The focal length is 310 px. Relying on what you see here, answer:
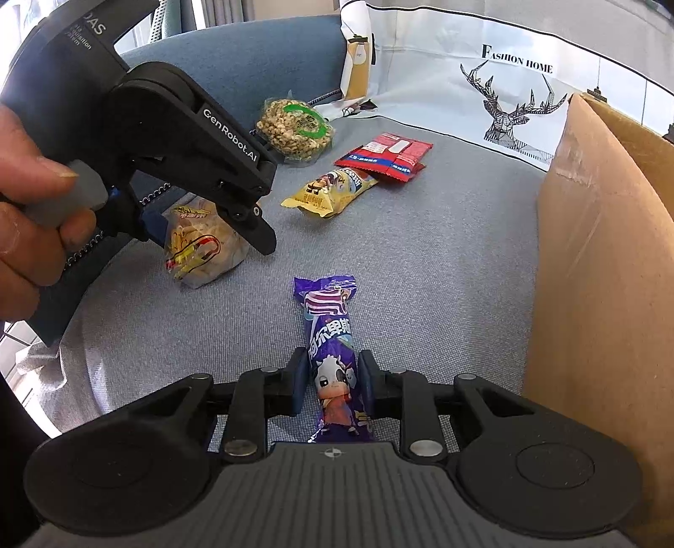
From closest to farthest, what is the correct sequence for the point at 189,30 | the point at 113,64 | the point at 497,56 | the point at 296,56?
the point at 113,64
the point at 296,56
the point at 497,56
the point at 189,30

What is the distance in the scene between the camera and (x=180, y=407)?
2.71 inches

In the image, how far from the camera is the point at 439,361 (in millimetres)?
169

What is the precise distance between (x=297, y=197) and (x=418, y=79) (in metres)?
0.41

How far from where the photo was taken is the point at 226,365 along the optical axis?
17.1 centimetres

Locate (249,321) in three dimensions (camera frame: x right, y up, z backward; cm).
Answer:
(-5.3, -2.4, -19.2)

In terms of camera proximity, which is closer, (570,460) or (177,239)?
(570,460)

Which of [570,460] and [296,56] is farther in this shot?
[296,56]

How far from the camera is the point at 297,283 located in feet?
0.64

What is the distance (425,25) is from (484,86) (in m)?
0.16

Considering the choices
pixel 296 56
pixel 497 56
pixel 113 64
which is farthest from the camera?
pixel 497 56

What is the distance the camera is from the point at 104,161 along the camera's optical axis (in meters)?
0.11

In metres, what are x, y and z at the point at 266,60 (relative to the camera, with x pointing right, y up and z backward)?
(-0.080, 0.266, -0.305)

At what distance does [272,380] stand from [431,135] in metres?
0.40

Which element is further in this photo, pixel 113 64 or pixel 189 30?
pixel 189 30

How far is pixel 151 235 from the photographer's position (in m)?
0.20

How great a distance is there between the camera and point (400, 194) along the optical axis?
0.29 metres

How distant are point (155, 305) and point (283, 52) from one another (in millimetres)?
341

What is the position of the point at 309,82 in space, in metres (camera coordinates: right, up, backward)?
(-0.034, 0.284, -0.385)

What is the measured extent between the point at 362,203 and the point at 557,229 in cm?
16.7

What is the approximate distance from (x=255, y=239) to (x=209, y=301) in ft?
0.18

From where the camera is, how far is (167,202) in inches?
10.55

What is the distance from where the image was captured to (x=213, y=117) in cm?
11.1
